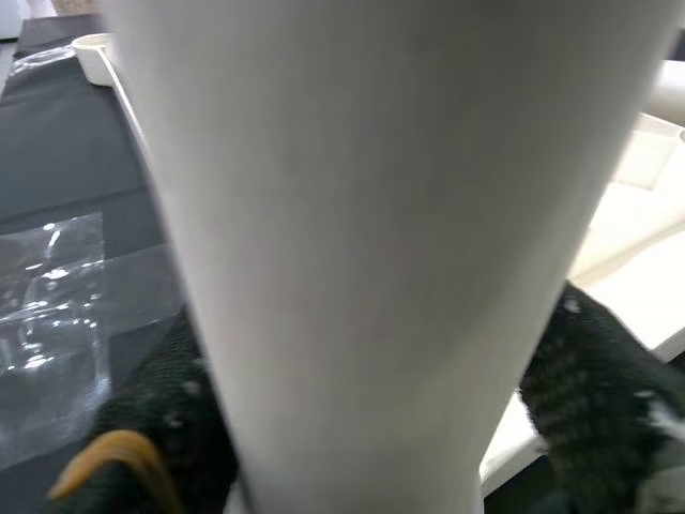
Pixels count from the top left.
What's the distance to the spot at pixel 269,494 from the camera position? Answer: around 6.2 centimetres
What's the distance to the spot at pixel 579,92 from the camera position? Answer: around 4.4 centimetres
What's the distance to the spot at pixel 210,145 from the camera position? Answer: around 4.7 centimetres
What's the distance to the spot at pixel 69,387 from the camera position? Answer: around 17.9 centimetres
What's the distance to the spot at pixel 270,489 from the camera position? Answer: around 6.1 centimetres
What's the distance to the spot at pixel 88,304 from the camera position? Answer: around 21.7 centimetres
